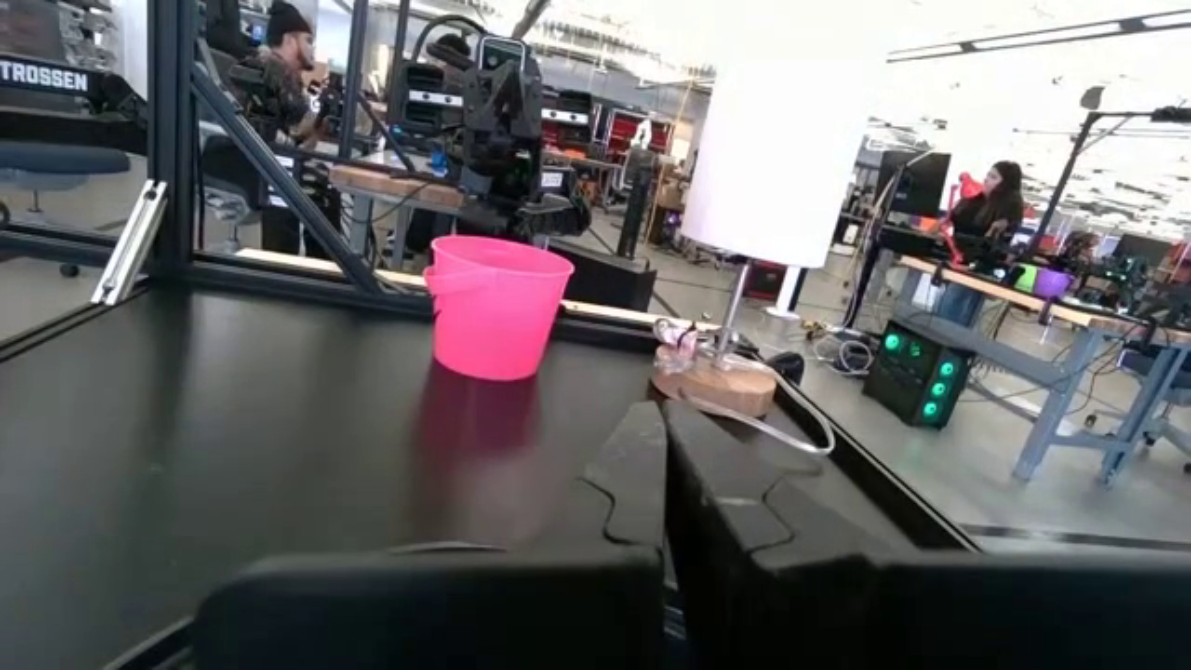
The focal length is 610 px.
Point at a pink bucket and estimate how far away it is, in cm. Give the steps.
Pixel: (494, 278)
Endpoints: (431, 293), (552, 324)
Size in the image = sqrt((552 - 431)^2 + (324 - 293)^2) = 125 px
Physical size ≈ 12.1 cm
Distance = focal length * physical size / size in the image = 610 * 12.1 / 125 = 59.0 cm
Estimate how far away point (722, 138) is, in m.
0.589
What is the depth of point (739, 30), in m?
0.569
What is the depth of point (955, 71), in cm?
449.9
